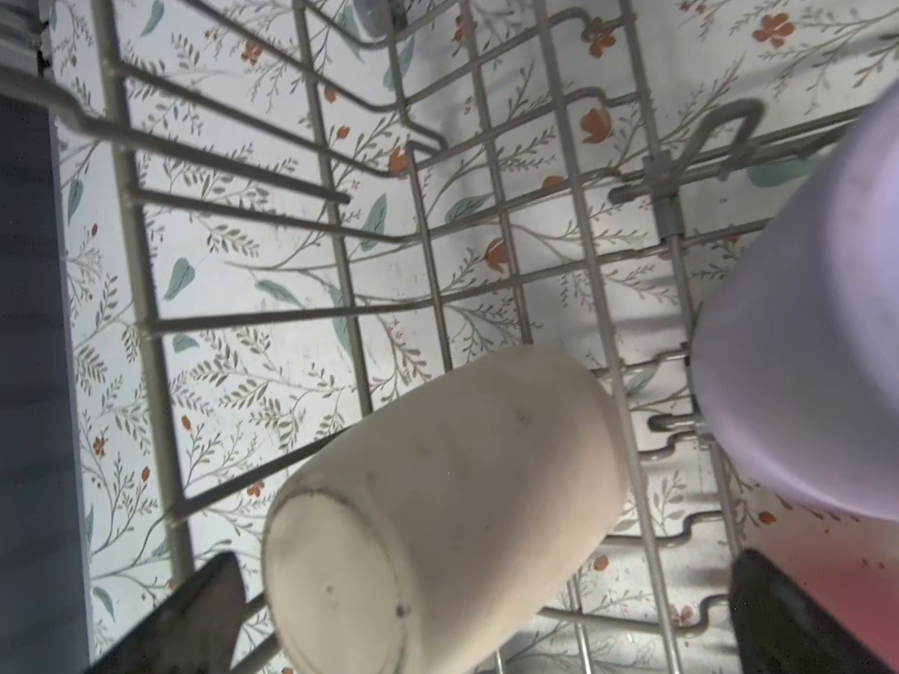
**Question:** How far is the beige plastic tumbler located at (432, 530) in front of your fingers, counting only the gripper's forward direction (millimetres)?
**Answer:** 14 millimetres

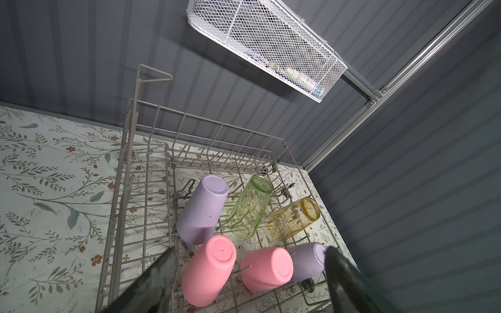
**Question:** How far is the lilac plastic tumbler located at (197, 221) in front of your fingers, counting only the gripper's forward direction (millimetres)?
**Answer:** 196 millimetres

